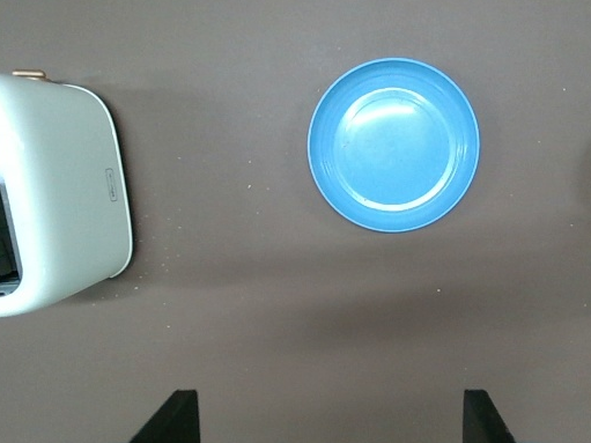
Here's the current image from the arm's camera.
Prompt: After a quarter turn to the left, which edge would the toaster be closer to, the bottom or top?
Response: Bottom.

Prompt: Would a small pan to the left move the toaster closer to the edge of the picture?
Response: No.

